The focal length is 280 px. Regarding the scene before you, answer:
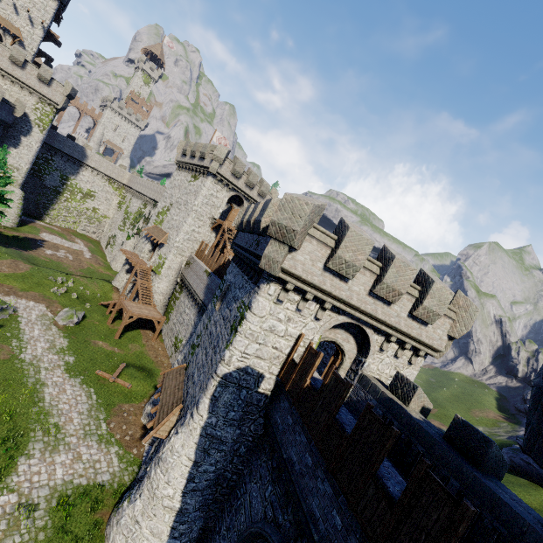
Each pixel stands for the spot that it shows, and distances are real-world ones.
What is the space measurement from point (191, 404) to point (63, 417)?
33.2ft

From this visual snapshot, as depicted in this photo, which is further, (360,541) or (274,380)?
(274,380)

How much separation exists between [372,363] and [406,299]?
3.54 meters

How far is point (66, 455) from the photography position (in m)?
14.9

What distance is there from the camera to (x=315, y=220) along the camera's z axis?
11273mm

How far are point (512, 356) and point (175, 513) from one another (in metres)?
96.2

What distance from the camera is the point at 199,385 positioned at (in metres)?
13.3

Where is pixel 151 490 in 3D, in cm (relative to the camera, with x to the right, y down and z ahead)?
(-508, 927, 1182)

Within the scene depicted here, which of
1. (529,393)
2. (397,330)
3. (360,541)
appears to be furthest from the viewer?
(529,393)

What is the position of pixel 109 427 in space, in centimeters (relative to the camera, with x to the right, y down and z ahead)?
(-1048, 1008, 1806)

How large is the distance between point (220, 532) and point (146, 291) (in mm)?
25603

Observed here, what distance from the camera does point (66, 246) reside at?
46.4 meters

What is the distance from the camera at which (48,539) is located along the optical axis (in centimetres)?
1143

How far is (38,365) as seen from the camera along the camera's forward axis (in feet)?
65.5

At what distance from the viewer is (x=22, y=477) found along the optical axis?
13.0 meters

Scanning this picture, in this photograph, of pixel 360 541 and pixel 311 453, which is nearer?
pixel 360 541

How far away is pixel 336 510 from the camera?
725 centimetres

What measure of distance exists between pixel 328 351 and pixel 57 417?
17.3 m

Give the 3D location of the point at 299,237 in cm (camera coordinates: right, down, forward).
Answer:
(108, -132, 1078)

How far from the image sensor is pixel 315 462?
859 centimetres

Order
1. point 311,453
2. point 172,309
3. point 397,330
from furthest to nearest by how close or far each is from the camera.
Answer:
point 172,309, point 397,330, point 311,453

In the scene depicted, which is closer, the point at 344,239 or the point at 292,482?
the point at 292,482

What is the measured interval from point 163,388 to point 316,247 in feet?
41.8
